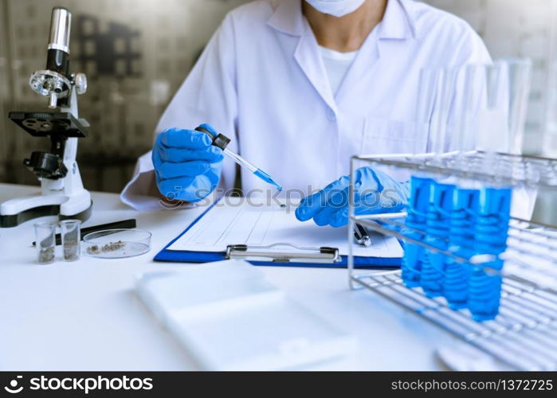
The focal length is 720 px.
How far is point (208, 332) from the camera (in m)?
0.506
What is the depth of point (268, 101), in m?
1.054
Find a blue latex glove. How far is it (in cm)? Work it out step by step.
Location: (365, 198)
Edge pixels: (296, 212), (407, 186)
Apparent size = √((407 - 296)² + (212 - 186)²) = 114 px
Actual size ≈ 11.7 cm
Depth = focal length · actual size / apparent size = 720 · 11.7 / 114 = 73.9 cm
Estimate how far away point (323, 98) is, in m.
1.000
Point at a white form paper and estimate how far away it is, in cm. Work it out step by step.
Location: (272, 231)
Edge pixels: (194, 224), (400, 245)
Apparent size = √((400 - 194)² + (245 - 224)²) = 207 px
Actual size ≈ 21.6 cm
Depth = focal length · actual size / apparent size = 720 · 21.6 / 207 = 75.1 cm
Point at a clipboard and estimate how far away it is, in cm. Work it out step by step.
Location: (275, 255)
Edge pixels: (162, 248), (399, 263)
Apparent size = √((399 - 162)² + (263 - 248)²) = 237 px
Actual size ≈ 21.9 cm
Depth = focal length · actual size / apparent size = 720 · 21.9 / 237 = 66.5 cm
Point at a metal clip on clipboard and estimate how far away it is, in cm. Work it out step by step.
Location: (283, 254)
Edge pixels: (226, 251), (339, 255)
Apparent size = √((339 - 226)² + (255 - 251)²) = 113 px
Actual size ≈ 10.5 cm
Depth = focal length · actual size / apparent size = 720 · 10.5 / 113 = 66.9 cm
